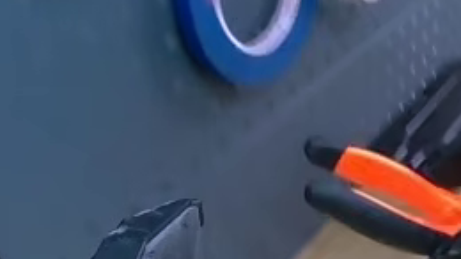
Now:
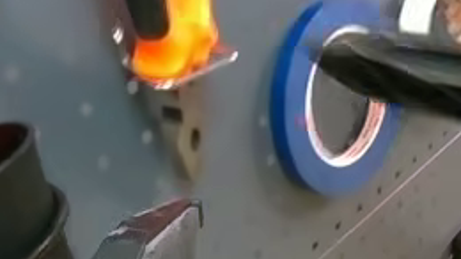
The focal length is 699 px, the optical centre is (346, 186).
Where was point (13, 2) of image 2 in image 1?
out of view
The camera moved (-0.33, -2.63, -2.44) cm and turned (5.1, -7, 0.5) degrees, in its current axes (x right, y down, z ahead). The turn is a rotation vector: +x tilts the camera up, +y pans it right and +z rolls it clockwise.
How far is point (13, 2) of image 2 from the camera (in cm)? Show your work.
Same point in image 1: out of view, so can't triangulate
Estimated depth ≈ 25.4 cm
